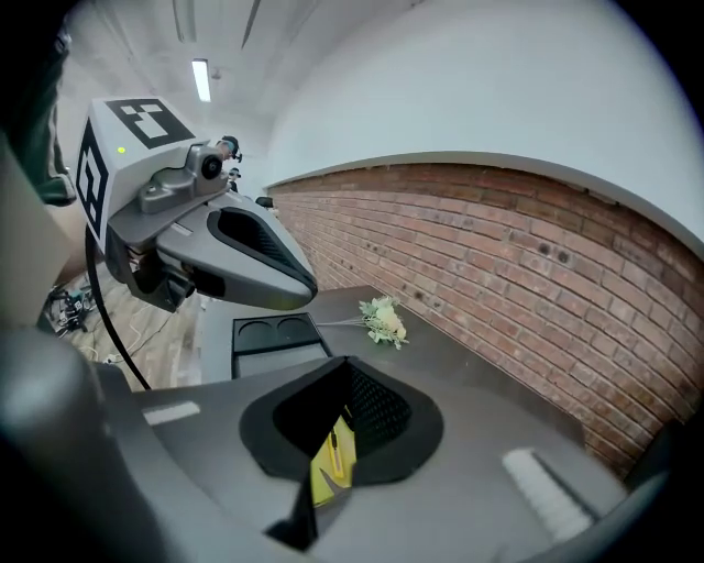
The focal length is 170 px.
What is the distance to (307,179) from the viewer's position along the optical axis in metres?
1.616

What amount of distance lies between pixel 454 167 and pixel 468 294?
0.514 m

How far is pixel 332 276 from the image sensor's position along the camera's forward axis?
4.247 ft

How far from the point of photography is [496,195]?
1.464 ft

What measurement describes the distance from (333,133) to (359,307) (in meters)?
1.192

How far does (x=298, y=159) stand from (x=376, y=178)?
43.61 inches

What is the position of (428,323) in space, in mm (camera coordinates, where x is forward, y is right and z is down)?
(679, 343, 207)

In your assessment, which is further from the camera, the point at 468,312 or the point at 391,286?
the point at 391,286

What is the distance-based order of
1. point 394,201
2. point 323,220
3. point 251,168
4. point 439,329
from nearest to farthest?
point 439,329, point 394,201, point 323,220, point 251,168

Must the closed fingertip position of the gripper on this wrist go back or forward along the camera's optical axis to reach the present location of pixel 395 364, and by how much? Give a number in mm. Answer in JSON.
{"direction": "forward", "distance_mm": 333}

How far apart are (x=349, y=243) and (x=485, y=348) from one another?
94.6 cm

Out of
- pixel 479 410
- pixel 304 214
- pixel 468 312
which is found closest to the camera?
pixel 479 410

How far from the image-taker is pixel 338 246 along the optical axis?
122.5cm

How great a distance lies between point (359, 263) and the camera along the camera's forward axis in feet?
3.443

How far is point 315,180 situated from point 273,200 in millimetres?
1837

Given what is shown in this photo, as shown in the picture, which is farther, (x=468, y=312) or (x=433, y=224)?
(x=433, y=224)

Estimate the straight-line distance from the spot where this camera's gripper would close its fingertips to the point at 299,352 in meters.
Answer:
0.284

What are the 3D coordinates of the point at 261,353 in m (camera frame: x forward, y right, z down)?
(0.311, -0.188, 0.163)

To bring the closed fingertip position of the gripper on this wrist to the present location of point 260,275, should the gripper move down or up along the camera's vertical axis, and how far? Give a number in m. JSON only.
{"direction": "up", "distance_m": 0.054}

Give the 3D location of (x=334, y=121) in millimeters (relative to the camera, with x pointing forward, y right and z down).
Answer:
(952, -111, -1129)

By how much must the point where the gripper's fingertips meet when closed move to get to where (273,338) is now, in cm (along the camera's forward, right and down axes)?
(23.9, -16.6, 8.6)

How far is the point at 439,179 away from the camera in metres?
0.610

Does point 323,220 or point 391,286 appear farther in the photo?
point 323,220

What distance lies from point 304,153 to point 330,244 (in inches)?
38.86

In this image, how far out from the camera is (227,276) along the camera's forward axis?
0.077 meters

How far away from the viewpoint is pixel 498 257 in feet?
1.538

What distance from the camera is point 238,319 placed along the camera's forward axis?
0.365 m
